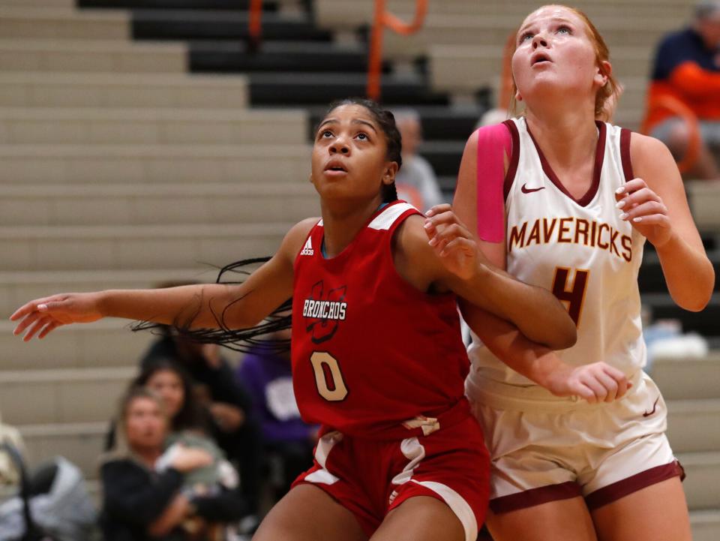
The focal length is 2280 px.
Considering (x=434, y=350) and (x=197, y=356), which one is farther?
(x=197, y=356)

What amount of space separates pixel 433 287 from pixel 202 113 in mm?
9997

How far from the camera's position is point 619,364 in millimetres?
5061

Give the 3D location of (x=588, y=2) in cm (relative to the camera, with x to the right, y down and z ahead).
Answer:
(178, -208, 1769)

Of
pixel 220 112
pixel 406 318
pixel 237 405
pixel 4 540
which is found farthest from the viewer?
pixel 220 112

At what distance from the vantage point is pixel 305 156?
14.6 m

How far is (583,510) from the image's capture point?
4.96m

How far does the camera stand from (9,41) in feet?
50.2

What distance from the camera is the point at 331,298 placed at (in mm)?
5038

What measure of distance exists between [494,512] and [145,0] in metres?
12.3

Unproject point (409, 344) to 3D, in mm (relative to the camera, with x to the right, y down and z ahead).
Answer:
(106, 161, 4923)

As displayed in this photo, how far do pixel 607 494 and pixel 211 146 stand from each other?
31.8ft

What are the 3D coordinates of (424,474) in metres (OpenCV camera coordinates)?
(0.14, 0.44, 4.89)

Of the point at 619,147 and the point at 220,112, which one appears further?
the point at 220,112

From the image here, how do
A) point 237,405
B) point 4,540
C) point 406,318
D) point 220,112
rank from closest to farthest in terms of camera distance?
point 406,318 < point 4,540 < point 237,405 < point 220,112

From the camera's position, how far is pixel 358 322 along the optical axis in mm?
4923

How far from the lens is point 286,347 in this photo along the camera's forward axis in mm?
6191

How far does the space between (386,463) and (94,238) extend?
807 centimetres

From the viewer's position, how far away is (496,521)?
5.11m

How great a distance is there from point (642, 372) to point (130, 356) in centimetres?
714

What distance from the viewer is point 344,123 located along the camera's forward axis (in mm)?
5145

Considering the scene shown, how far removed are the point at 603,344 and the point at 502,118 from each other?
7.79m
